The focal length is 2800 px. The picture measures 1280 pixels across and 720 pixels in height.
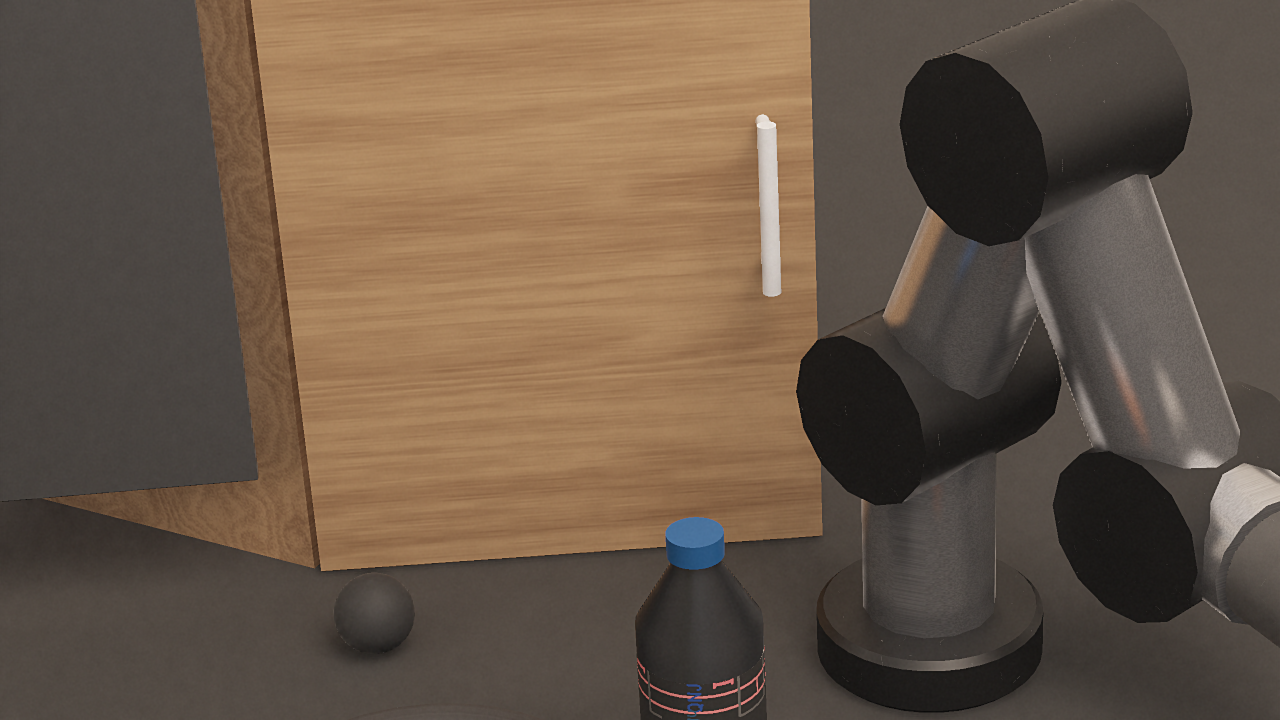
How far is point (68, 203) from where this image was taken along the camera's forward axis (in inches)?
63.20

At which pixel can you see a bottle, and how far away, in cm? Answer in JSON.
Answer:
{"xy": [700, 635], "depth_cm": 143.3}

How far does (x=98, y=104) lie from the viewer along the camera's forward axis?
1579 mm

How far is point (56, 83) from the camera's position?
1571mm

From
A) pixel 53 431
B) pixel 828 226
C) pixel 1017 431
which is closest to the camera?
pixel 1017 431

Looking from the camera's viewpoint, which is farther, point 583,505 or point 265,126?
point 583,505

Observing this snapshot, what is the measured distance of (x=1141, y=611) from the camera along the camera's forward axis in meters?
1.505

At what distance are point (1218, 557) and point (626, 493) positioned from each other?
41.8 centimetres

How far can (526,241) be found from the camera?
1652mm

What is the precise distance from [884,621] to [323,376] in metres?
0.368

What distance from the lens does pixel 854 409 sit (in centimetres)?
152.9

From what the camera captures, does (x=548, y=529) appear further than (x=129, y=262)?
Yes

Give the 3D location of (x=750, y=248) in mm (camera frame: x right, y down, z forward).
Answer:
(66, -66, 1662)

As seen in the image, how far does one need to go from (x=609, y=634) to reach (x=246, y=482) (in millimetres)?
257

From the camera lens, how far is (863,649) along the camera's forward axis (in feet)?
5.205

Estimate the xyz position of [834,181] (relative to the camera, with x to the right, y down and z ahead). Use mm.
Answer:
(155, -142, 2236)

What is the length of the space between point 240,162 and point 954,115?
46.3 centimetres

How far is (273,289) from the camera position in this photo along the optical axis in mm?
1670
